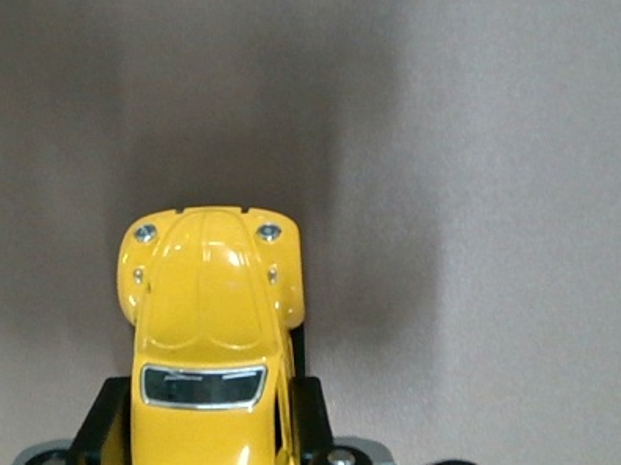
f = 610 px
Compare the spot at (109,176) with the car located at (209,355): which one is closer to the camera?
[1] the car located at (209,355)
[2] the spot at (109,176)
[1] the car located at (209,355)

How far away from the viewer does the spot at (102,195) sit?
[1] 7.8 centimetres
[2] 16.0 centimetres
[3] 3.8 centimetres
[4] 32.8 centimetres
[2] 16.0 centimetres

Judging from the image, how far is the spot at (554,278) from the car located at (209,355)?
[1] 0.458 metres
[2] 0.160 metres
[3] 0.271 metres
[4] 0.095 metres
[4] 0.095 metres

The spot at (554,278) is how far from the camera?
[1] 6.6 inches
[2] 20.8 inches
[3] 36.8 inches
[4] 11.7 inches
[1] 6.6 inches

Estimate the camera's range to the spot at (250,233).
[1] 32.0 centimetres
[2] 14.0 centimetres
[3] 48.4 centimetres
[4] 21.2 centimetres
[2] 14.0 centimetres

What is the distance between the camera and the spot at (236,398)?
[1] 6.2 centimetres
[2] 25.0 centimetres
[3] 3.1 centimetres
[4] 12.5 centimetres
[4] 12.5 centimetres

